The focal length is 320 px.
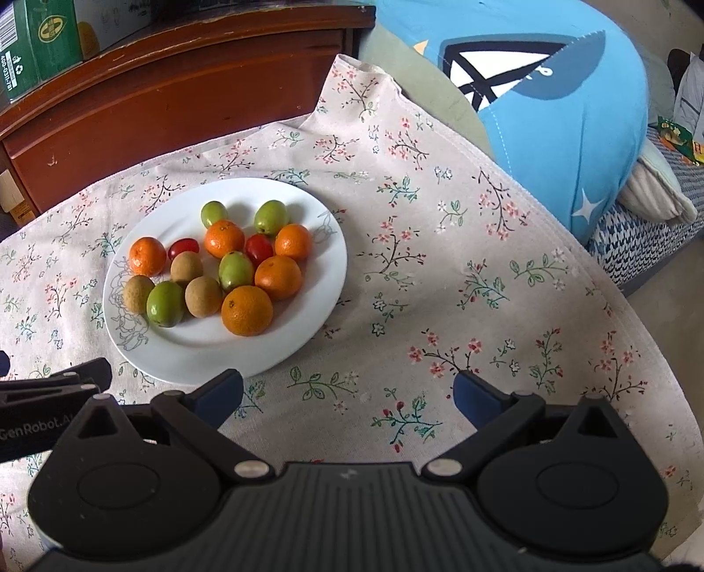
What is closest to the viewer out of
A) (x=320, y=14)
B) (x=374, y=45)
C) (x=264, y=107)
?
(x=320, y=14)

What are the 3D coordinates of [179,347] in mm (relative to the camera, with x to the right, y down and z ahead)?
(-118, 37, 206)

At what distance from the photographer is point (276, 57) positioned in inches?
11.43

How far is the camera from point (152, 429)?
0.07 m

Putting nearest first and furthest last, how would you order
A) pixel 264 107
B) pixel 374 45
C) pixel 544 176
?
pixel 544 176, pixel 374 45, pixel 264 107

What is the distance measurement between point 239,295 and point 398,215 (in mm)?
169

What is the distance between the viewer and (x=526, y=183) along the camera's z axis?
0.19m

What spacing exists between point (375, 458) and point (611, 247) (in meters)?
0.34

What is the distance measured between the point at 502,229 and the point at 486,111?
88 millimetres

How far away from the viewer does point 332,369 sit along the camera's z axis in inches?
8.39

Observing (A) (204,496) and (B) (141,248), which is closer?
(A) (204,496)

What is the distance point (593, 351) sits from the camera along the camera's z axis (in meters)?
0.19

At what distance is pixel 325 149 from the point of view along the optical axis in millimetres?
353

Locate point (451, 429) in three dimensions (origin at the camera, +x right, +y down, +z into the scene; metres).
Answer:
(0.067, 0.086, 0.190)

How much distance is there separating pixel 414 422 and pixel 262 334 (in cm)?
11.6

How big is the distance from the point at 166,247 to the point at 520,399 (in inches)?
11.32

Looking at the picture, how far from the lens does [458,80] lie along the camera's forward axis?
202 millimetres

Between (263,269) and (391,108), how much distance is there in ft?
0.66

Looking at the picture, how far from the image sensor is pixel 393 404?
200 millimetres

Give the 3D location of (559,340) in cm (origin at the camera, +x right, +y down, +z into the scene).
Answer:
(16.4, 3.5, 21.3)

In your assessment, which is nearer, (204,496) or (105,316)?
(204,496)

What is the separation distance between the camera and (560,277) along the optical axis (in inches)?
7.65

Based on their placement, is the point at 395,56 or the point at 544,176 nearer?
the point at 544,176
